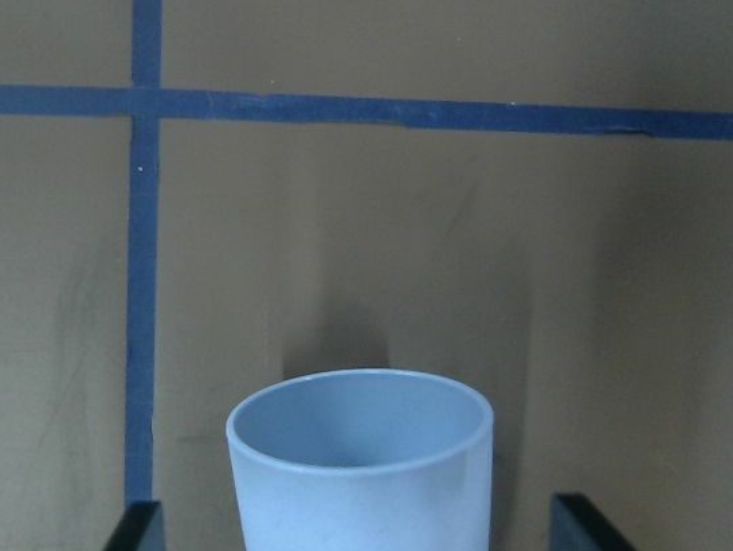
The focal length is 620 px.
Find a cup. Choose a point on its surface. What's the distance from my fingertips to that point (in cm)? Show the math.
Where the fingertips would meet: at (352, 510), depth ≈ 16.0 cm
Cup: at (360, 500), depth ≈ 15.3 cm
Ahead = object depth - fingertip depth = 15.3 - 16.0 = -0.7 cm
Right of the fingertips ≈ 0.1 cm
Down from the fingertips ≈ -0.5 cm
Distance = sqrt(ahead^2 + right^2 + down^2) = sqrt((-0.7)^2 + 0.1^2 + (-0.5)^2) = 0.9 cm
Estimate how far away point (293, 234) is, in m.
0.222
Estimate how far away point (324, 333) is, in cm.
22.6
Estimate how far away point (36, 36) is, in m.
0.213
